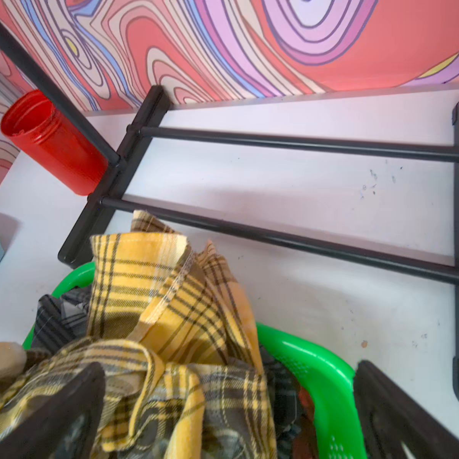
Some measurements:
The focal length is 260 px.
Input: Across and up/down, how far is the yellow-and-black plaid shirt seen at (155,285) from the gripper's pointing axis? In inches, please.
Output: You'd move 2.6 in left and 2.0 in down.
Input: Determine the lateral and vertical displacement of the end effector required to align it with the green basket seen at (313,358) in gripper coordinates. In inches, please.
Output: It's 2.8 in right and 4.3 in down in the gripper's frame.
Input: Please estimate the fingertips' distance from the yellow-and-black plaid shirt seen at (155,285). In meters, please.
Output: 0.142 m in a straight line.
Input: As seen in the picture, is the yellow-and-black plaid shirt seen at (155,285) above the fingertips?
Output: Yes.
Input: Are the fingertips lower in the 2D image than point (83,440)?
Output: No.
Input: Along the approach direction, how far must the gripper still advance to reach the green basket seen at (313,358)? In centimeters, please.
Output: About 9.4 cm.
